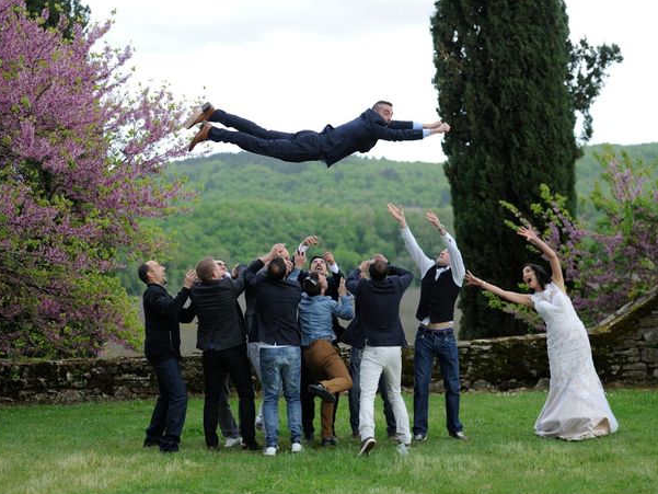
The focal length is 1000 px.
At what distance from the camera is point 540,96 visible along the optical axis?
19651 mm

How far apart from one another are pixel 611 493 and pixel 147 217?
9957 mm

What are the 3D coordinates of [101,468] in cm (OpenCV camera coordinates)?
(-211, 205, 927)

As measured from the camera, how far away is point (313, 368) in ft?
34.0

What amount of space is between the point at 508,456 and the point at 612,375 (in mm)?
6215

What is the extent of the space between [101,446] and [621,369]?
8.18 meters

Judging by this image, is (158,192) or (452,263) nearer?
(452,263)

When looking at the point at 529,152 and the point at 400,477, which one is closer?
the point at 400,477

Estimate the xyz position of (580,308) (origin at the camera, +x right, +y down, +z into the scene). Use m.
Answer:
(4.34, 1.06, 17.20)

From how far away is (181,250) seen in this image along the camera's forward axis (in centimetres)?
4980

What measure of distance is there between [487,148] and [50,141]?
914 cm

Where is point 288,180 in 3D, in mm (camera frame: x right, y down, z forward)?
(-2861, -4717, 70501)

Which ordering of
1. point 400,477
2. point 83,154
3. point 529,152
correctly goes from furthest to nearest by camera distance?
point 529,152 > point 83,154 > point 400,477

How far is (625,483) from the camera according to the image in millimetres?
8329

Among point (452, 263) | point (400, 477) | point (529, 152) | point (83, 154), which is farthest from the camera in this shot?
point (529, 152)

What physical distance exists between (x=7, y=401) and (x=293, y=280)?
300 inches

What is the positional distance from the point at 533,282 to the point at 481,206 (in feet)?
29.2

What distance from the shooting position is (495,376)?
15453 millimetres

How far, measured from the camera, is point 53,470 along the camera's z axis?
30.5ft

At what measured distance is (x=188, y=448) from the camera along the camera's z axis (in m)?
10.4

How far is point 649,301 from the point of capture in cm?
1509

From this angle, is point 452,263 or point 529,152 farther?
point 529,152

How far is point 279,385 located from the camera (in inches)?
399
